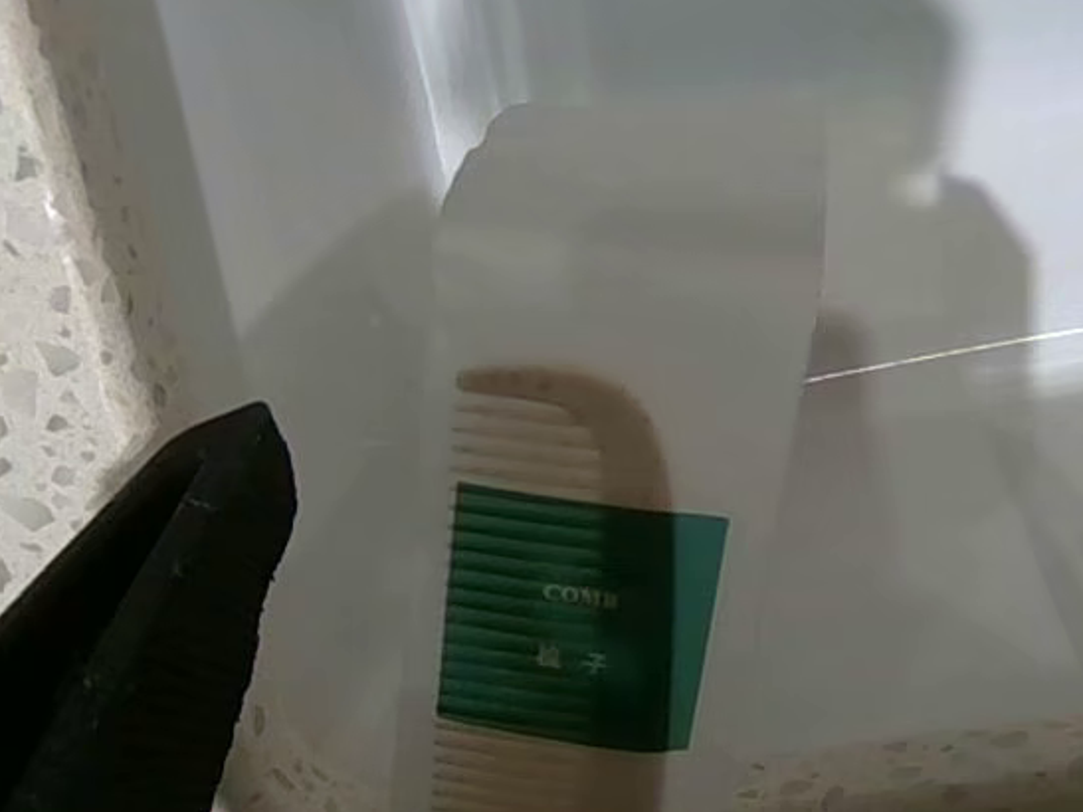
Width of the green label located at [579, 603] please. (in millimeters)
I'd say 29 millimeters.

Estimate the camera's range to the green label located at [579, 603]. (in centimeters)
It's roughly 13.8 centimeters from the lens.

